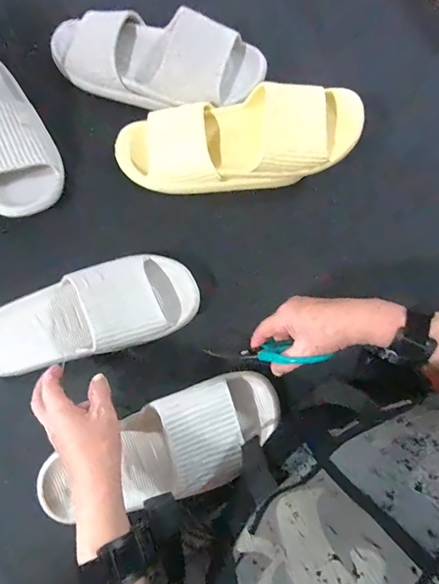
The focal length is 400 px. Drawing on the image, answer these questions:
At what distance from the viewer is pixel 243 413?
49.5 centimetres

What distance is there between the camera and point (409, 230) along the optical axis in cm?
100.9

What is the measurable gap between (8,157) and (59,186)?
0.234 feet

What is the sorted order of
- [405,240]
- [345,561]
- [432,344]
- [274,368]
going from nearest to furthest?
[345,561] < [432,344] < [274,368] < [405,240]

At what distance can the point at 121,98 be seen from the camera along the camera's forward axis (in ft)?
1.905

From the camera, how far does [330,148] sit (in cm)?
53.2

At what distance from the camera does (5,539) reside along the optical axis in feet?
1.973

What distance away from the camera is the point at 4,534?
60.4 centimetres

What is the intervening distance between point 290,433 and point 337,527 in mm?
261

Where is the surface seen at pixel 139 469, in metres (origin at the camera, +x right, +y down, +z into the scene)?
(-0.094, 0.208, 0.472)

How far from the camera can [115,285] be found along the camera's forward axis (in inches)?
19.21

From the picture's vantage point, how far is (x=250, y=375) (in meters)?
0.499

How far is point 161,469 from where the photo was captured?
1.563ft

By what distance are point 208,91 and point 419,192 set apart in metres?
0.656

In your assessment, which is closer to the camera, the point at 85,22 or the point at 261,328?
the point at 261,328

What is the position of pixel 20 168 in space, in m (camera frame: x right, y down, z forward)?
(-0.258, -0.160, 0.522)

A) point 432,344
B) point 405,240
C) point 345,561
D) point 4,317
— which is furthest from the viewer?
point 405,240

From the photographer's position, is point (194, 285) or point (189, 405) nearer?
point (189, 405)

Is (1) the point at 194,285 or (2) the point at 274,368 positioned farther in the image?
(1) the point at 194,285

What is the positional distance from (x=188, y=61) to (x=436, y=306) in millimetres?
907

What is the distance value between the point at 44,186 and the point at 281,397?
0.420 m

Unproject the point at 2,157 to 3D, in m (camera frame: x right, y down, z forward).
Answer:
(-0.275, -0.170, 0.510)

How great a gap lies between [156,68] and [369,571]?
0.601 metres
